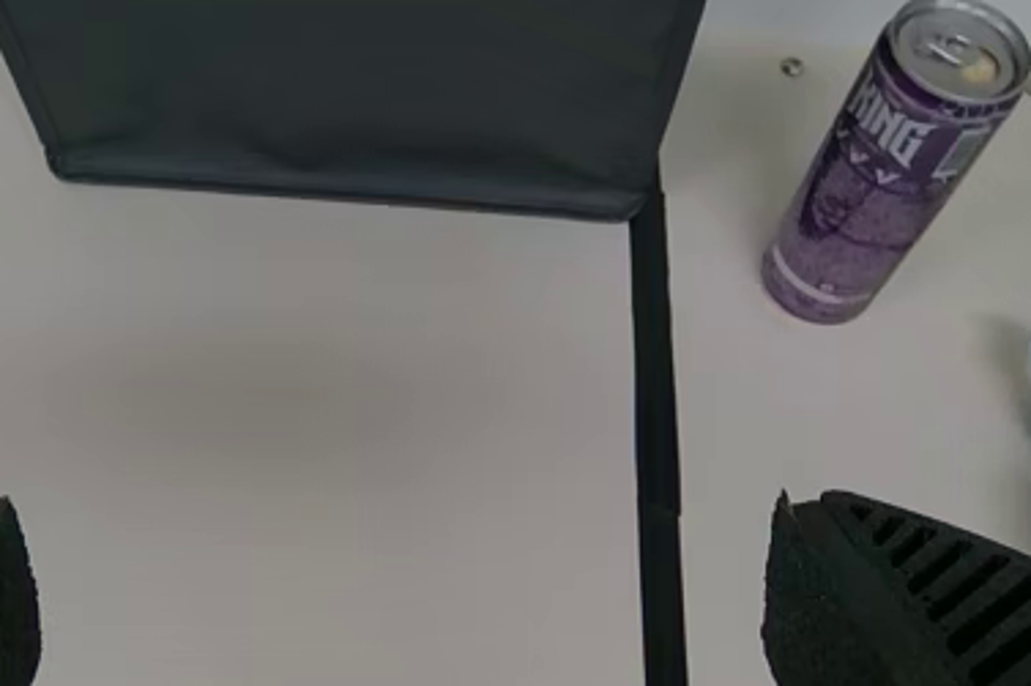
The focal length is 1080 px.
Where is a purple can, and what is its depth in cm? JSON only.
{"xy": [942, 83], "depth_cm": 39.4}
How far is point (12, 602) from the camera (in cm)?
10.8
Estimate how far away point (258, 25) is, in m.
0.442
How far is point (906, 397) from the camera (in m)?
0.512
